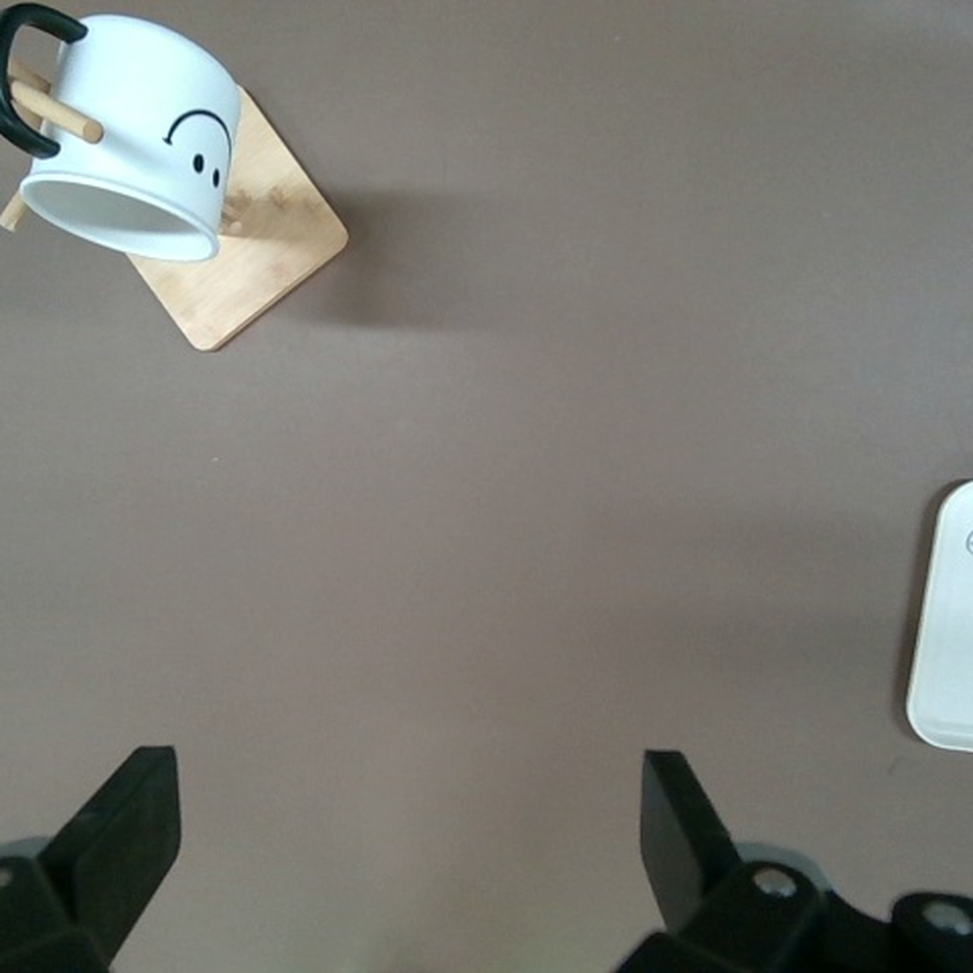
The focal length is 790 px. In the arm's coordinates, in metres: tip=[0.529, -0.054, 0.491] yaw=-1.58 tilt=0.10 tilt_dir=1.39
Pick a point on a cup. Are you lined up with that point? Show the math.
Cup: at (140, 193)
Spot straight below the gripper: (505, 526)
Gap right in the picture ≈ -0.153 m
Gap up in the picture ≈ 0.190 m
Picture right, in the arm's axes = (cos(yaw), sin(yaw)) = (cos(-1.58), sin(-1.58)) = (-0.009, -1.000)
Picture up, in the arm's axes = (-sin(yaw), cos(yaw)) = (1.000, -0.009)
Move = gap right × picture right + gap up × picture up = -0.153 × (-0.009, -1.000) + 0.190 × (1.000, -0.009) = (0.191, 0.151) m
Goal = tip + move = (0.529, -0.054) + (0.191, 0.151) = (0.720, 0.097) m
Length of the move = √(0.191² + 0.151²) = 0.243 m
Lined up (within 0.02 m)? 0.243 ≥ 0.02, so no
